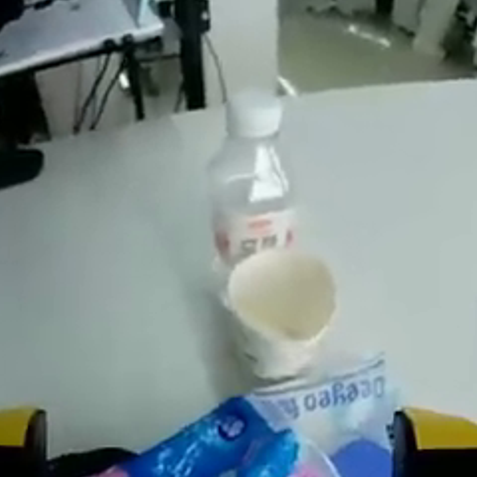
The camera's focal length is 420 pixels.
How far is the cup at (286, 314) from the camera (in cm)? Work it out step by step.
Real size ≈ 6.0 cm
Edges: (231, 314), (332, 314)
Size in the image = 332 − 231 = 101 px
Distance from the camera = focal length × real size / size in the image = 420 × 6.0 / 101 = 25.0 cm
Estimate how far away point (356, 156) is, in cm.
51.0
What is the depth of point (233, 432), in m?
0.24
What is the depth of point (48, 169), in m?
0.52
